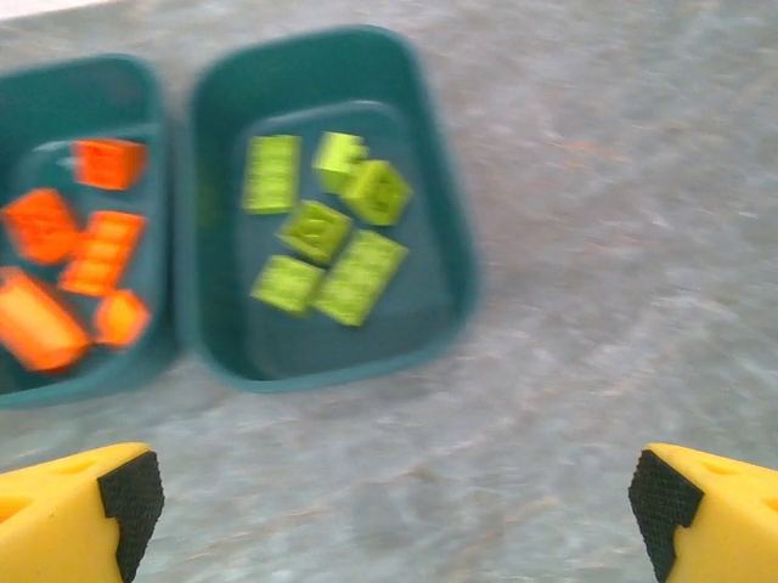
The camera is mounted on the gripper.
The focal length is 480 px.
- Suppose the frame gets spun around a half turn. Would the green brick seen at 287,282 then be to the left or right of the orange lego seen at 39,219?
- Left.
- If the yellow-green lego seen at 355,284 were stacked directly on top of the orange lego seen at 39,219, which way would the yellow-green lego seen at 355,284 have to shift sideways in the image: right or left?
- Left.
